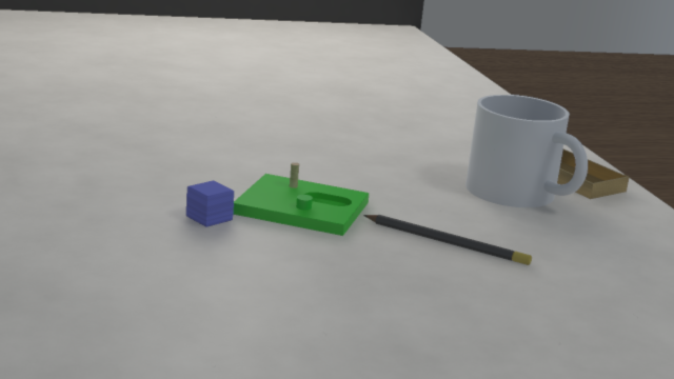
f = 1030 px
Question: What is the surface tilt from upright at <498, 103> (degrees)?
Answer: 0

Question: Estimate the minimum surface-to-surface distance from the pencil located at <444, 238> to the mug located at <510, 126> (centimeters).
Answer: 10.5

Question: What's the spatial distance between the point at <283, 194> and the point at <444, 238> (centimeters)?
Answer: 14.0

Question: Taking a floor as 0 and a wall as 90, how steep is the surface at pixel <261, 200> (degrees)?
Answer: 0

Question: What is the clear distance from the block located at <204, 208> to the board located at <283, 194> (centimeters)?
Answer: 0.7

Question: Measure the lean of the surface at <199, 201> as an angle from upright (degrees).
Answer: 0

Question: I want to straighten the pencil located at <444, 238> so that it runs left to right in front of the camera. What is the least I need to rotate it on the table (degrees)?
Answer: 27

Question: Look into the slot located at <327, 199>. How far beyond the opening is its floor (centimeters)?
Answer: 0.5

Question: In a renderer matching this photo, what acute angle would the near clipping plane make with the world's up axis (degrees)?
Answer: 21

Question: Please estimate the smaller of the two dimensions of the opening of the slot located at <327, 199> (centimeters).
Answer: 2.2

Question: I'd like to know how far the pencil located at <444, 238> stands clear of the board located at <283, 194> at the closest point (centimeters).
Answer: 0.6

